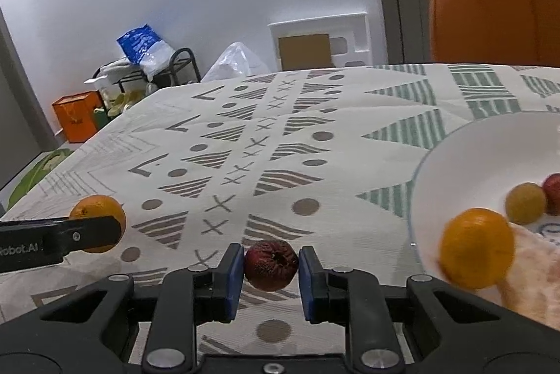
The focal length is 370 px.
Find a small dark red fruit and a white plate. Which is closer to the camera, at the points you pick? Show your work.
Small dark red fruit: pixel (270, 265), depth ≈ 12.2 cm
White plate: pixel (483, 146), depth ≈ 21.7 cm
Compare the depths: 12.2 < 21.7
Closer: small dark red fruit
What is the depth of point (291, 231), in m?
0.237
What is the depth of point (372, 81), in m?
0.403
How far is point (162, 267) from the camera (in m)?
0.237
